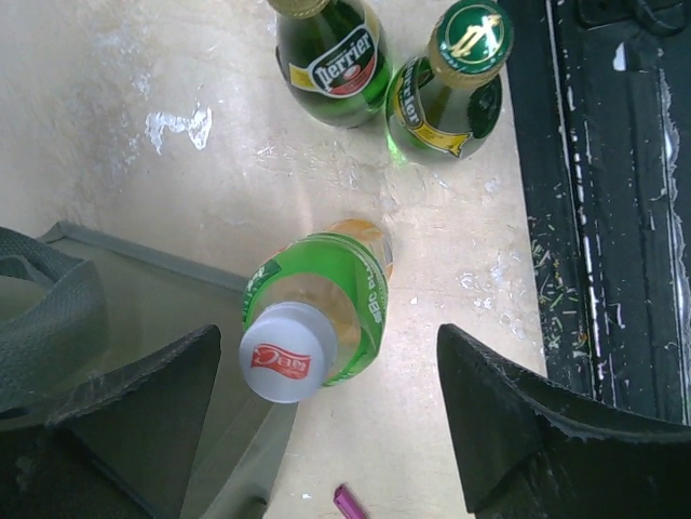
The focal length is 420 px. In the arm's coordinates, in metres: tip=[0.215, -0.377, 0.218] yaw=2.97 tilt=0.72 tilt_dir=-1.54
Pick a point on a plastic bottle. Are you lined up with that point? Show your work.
Plastic bottle: pixel (312, 314)
Where the gripper would land if it went straight down: (327, 333)
Offset right in the picture ≈ -0.003 m
Offset up in the picture ≈ 0.010 m
Picture right, in the arm's axes = (cos(yaw), sin(yaw)) = (cos(2.97), sin(2.97)) = (-0.985, 0.171)
Picture up, in the arm's axes = (-sin(yaw), cos(yaw)) = (-0.171, -0.985)
Move = offset right * picture right + offset up * picture up = -0.003 * (-0.985, 0.171) + 0.010 * (-0.171, -0.985) = (0.001, -0.010) m
New position = tip + move = (0.215, -0.377) + (0.001, -0.010) = (0.216, -0.387) m
Distance to move = sqrt(0.001^2 + (-0.010)^2) = 0.010 m
Lined up (within 0.02 m)? 0.010 < 0.02, so yes
